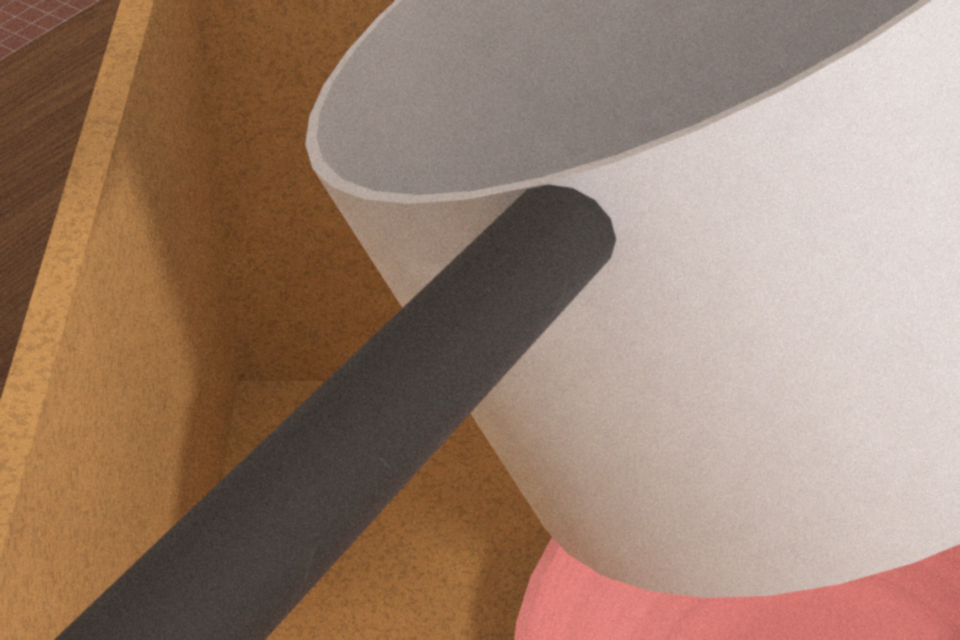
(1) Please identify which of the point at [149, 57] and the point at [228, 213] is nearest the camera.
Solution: the point at [149, 57]
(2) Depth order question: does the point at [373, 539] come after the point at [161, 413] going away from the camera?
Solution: yes
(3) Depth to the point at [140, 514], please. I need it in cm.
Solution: approx. 58.1 centimeters
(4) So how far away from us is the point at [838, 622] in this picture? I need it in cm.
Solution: approx. 51.3 centimeters
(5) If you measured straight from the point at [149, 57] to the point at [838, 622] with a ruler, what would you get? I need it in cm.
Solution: approx. 26.0 centimeters
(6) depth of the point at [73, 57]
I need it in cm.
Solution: approx. 98.1 centimeters
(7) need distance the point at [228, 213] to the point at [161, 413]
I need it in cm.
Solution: approx. 14.0 centimeters
